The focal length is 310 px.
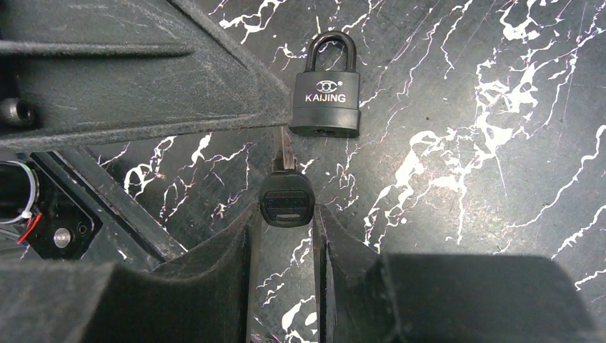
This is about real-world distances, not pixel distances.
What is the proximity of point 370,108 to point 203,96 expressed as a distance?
18.9cm

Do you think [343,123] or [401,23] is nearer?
[343,123]

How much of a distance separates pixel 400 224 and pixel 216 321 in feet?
0.685

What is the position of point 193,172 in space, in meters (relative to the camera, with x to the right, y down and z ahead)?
(-0.104, -0.002, 0.293)

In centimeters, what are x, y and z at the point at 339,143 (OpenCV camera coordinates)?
(3.0, -2.7, 26.4)

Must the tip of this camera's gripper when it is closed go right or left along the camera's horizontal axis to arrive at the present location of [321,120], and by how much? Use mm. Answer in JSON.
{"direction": "right", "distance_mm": 22}

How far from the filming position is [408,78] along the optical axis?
0.836ft

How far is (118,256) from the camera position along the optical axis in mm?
308

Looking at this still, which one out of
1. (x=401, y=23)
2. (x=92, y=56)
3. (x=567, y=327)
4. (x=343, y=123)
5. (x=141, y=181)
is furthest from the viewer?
(x=141, y=181)

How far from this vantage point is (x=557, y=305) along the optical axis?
31 mm

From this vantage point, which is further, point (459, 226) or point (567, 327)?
point (459, 226)

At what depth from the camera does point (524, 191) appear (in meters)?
0.229

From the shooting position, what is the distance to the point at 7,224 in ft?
1.044

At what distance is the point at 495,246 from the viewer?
9.09 inches

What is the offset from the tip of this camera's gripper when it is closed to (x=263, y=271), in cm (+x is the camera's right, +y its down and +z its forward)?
(-2.7, 6.7, 12.0)

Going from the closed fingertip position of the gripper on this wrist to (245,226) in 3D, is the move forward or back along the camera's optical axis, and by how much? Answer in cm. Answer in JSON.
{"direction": "back", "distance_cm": 4.1}

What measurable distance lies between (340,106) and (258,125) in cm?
14.8

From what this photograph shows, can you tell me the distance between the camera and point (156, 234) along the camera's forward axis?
29.8 cm

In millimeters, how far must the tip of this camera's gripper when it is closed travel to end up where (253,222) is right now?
36

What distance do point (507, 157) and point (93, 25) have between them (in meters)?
0.261

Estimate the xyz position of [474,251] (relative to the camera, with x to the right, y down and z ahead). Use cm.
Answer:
(13.0, 5.8, 23.4)

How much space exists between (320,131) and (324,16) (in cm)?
10.8

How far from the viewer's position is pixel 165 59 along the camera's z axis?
0.089 metres

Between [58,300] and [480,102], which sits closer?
[58,300]

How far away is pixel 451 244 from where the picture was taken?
0.238m

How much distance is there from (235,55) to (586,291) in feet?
0.912

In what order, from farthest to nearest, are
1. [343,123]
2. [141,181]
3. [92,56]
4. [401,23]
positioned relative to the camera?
[141,181], [401,23], [343,123], [92,56]
